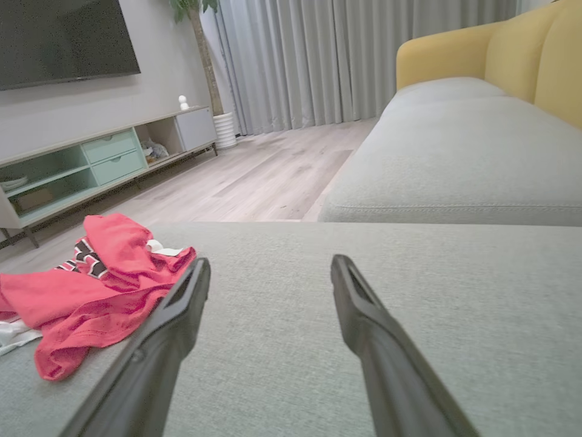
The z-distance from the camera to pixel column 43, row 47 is 184 centimeters.
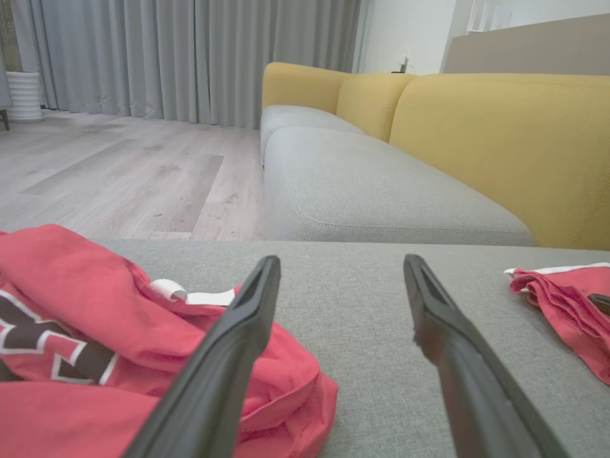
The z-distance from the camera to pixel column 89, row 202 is 135 centimeters.
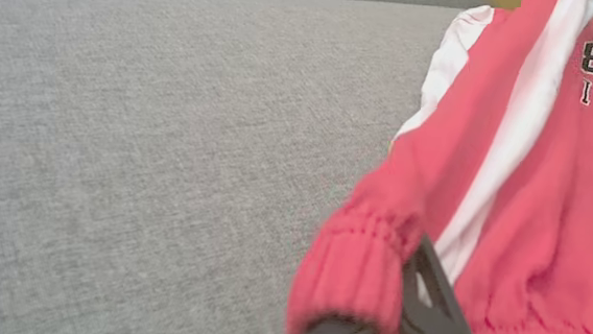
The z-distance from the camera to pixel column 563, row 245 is 14 centimeters.
